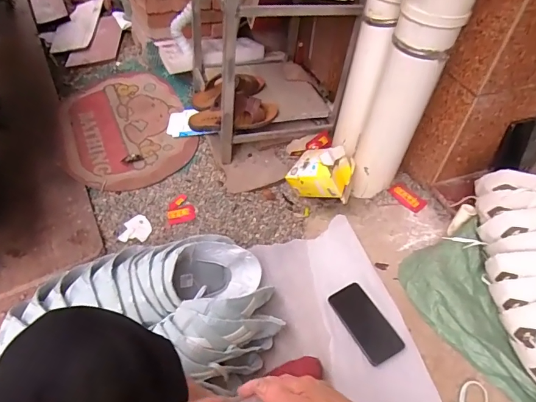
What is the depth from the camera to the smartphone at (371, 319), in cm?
77.4
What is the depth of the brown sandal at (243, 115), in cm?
106.4
